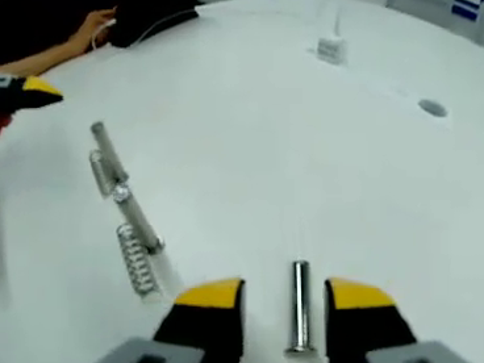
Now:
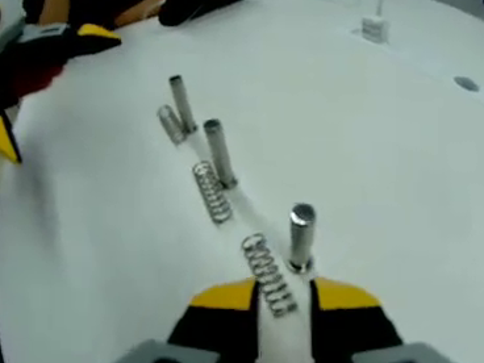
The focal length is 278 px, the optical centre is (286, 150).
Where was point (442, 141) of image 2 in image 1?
[401, 183]
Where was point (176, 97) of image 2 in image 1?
[102, 146]
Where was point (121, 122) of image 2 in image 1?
[59, 163]
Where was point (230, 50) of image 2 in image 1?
[175, 77]
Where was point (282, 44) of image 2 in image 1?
[230, 69]
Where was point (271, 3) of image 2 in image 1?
[228, 20]
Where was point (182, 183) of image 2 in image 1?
[111, 240]
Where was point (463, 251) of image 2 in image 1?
[419, 317]
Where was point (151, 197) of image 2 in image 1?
[83, 255]
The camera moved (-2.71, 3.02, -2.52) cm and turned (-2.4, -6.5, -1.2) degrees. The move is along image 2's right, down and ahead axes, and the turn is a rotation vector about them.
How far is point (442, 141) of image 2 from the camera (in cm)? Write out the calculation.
Match in image 1: (401, 183)
Lens distortion: too large to triangulate
Estimated depth ≈ 23.7 cm
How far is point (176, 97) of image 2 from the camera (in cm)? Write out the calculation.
Match in image 1: (102, 146)
Lens distortion: too large to triangulate
Estimated depth ≈ 22.4 cm
